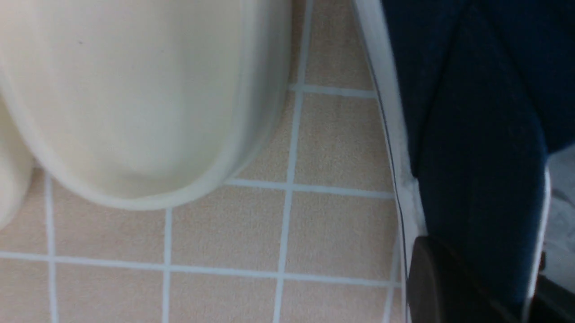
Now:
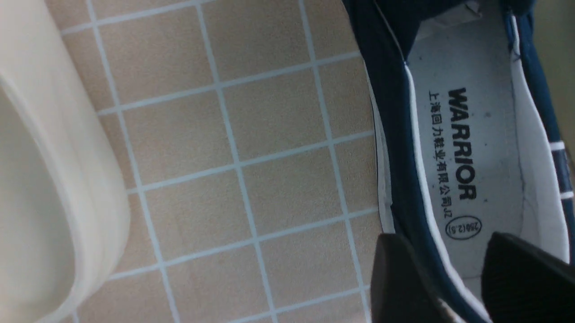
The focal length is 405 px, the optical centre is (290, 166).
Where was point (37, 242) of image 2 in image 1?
[168, 109]
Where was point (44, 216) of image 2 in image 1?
[187, 80]
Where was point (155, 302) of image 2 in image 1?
[267, 229]
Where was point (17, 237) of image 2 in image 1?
[146, 95]
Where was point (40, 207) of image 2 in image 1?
[186, 67]
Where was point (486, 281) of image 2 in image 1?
on the gripper
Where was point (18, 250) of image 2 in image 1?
[142, 111]
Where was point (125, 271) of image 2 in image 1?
[246, 182]
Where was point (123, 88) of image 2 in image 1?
out of view
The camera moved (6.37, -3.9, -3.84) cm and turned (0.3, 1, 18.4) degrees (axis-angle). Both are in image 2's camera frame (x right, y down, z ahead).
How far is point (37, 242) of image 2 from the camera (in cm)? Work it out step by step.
Same point in image 1: (168, 109)
Lens distortion: small
Without the rotation = (168, 109) rotated by (-0.3, -1, -18.4) degrees = (149, 154)
Disparity in x = 149 − 37 = 112 px
Pixels from centre = 149 − 290 = -141 px
Depth = (focal length × move right − pixels from centre × move ahead) ÷ disparity = (405 × 6.37 − (-141) × (-3.84)) ÷ 112 = (2579.85 − 541.44) ÷ 112 = 2038.41 ÷ 112 = 18.2 cm
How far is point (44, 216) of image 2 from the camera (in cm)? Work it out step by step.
Same point in image 1: (187, 80)
Lens distortion: small
Without the rotation = (187, 80) rotated by (-0.3, -1, -18.4) degrees = (158, 120)
Disparity in x = 158 − 44 = 114 px
Pixels from centre = 158 − 290 = -132 px
Depth = (focal length × move right − pixels from centre × move ahead) ÷ disparity = (405 × 6.37 − (-132) × (-3.84)) ÷ 114 = (2579.85 − 506.88) ÷ 114 = 2072.97 ÷ 114 = 18.2 cm
